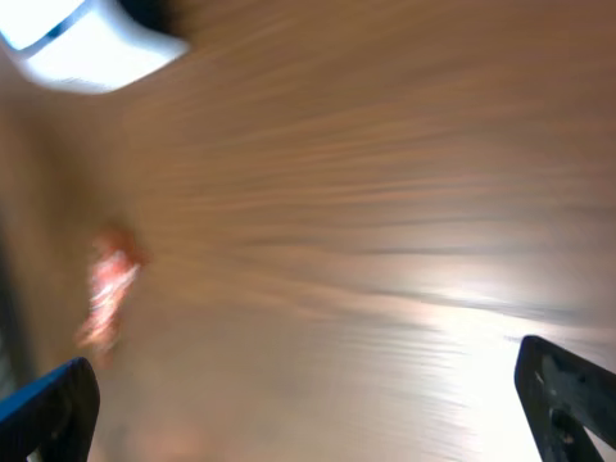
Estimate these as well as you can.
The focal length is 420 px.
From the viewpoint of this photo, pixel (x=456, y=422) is 0.25 m away.
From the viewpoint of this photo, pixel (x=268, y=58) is 0.25 m away.
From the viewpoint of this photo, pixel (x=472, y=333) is 0.23 m away.
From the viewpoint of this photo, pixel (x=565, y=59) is 0.17 m away.
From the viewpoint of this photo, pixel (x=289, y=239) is 0.28 m away.
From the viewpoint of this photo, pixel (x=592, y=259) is 0.19 m away.
